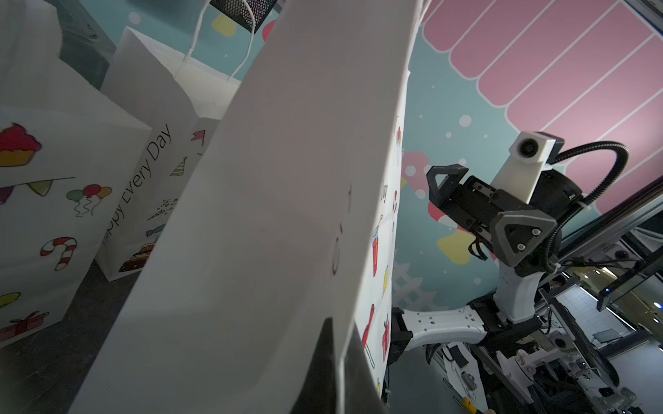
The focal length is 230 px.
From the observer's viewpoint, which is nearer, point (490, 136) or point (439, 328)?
point (439, 328)

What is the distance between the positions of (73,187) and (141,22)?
1.692 feet

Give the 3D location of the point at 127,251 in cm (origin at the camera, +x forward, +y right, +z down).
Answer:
(30.9, -27.6, 6.4)

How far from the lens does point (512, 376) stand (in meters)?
1.032

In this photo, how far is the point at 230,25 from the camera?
2.020ft

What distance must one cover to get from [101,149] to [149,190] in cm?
13.6

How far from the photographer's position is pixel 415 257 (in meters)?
0.768

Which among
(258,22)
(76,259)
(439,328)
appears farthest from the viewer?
(439,328)

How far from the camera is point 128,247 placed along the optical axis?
305mm

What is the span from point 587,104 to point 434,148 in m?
0.359

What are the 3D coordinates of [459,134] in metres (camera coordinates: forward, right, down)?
(0.671, 0.361, -0.181)

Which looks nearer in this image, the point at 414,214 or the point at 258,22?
the point at 258,22

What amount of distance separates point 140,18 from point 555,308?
1.144 metres

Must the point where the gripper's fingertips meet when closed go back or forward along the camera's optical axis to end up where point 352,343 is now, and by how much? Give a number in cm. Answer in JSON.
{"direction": "back", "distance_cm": 2.2}

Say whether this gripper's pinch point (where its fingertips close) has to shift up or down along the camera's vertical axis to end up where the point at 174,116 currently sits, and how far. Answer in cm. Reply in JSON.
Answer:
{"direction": "up", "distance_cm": 13.7}

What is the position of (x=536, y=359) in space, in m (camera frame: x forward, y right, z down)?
(1.035, 0.901, 0.666)

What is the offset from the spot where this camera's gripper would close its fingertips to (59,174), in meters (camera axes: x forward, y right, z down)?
(0.048, -0.171, -0.066)

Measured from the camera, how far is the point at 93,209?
17.6cm

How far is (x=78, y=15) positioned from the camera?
0.973 ft

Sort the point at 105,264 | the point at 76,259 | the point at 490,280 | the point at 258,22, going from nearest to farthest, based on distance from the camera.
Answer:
the point at 76,259 → the point at 105,264 → the point at 258,22 → the point at 490,280

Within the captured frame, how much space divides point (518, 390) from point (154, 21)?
1720mm

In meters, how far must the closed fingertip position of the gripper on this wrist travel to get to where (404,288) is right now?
0.776

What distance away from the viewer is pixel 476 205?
0.338 meters

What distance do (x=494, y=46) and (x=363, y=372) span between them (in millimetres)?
810

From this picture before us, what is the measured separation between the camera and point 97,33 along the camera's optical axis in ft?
0.993

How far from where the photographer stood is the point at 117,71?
267mm

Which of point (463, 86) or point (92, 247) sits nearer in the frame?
point (92, 247)
